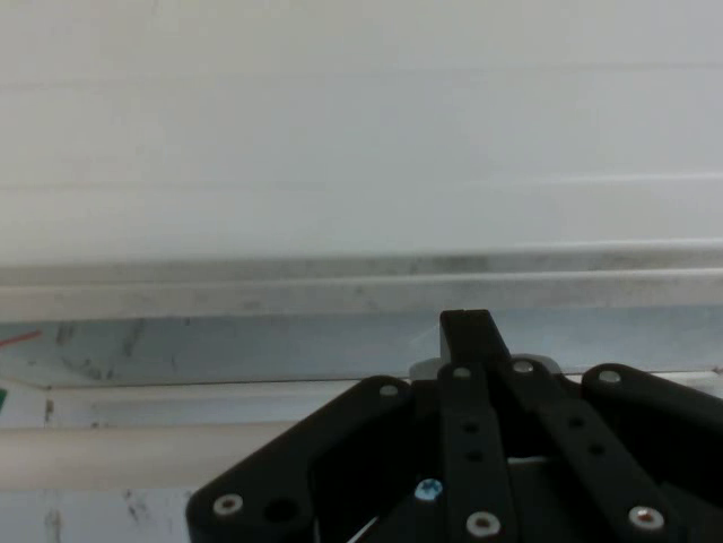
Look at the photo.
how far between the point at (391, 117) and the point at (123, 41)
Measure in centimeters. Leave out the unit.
6.8

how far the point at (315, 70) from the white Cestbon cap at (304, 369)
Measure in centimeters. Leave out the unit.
no white Cestbon cap in view

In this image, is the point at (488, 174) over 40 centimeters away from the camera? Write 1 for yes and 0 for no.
0

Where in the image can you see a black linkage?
(486, 454)

